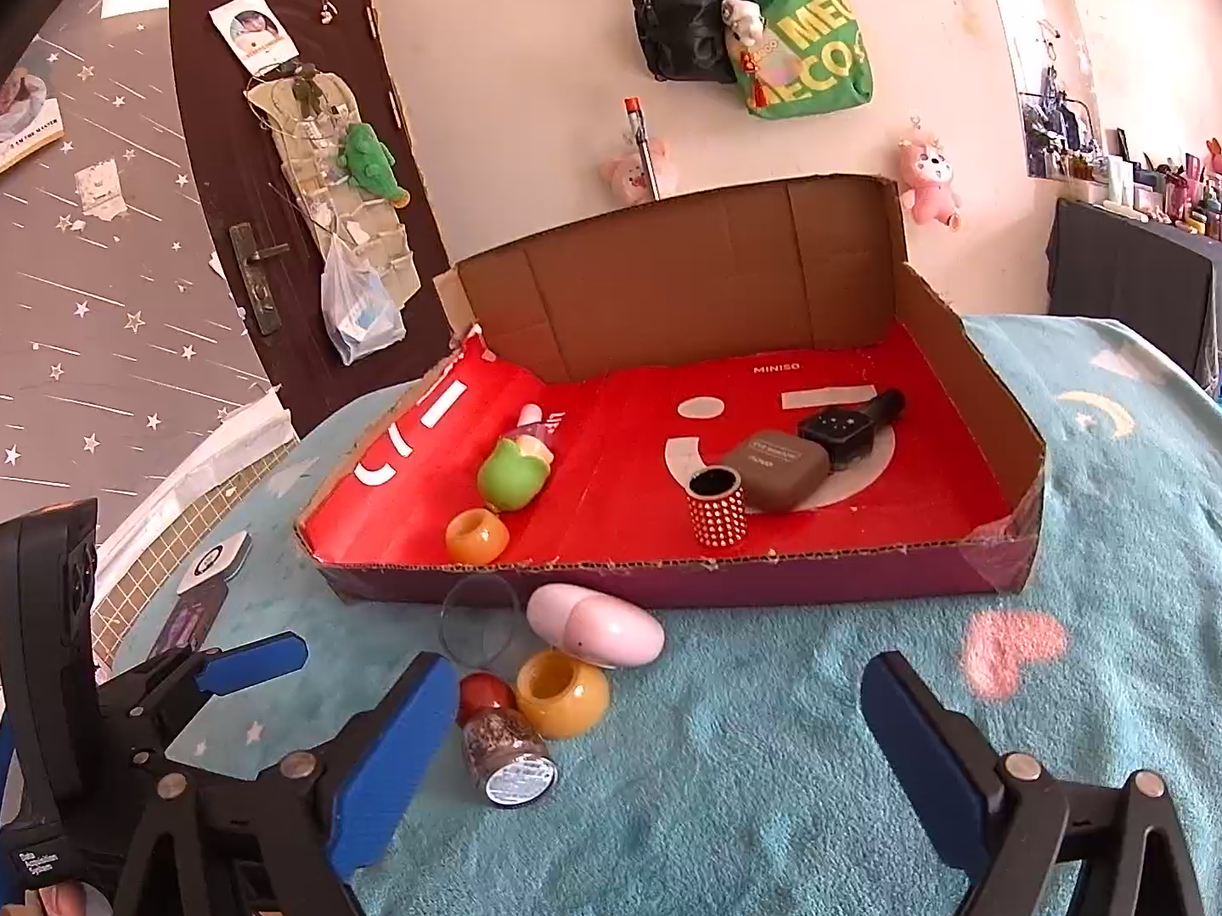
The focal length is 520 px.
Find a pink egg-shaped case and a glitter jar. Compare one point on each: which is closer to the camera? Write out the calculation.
Pink egg-shaped case: at (596, 625), depth ≈ 17.1 cm
Glitter jar: at (507, 759), depth ≈ 15.0 cm
Comparison: 15.0 < 17.1
Closer to the camera: glitter jar
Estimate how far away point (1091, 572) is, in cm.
16.6
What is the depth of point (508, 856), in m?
0.143
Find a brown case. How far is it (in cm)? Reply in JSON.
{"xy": [774, 470], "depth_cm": 24.2}
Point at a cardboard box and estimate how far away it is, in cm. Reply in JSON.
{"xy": [825, 581], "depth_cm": 17.8}
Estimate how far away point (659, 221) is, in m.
0.339
